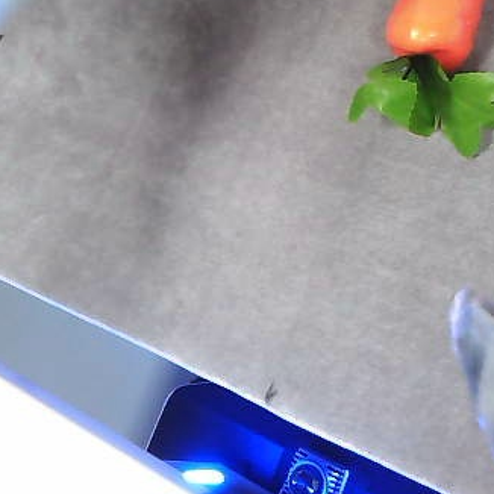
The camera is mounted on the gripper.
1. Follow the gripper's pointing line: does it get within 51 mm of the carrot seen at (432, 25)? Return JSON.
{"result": false}
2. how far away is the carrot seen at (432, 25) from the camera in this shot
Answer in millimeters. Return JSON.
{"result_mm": 316}
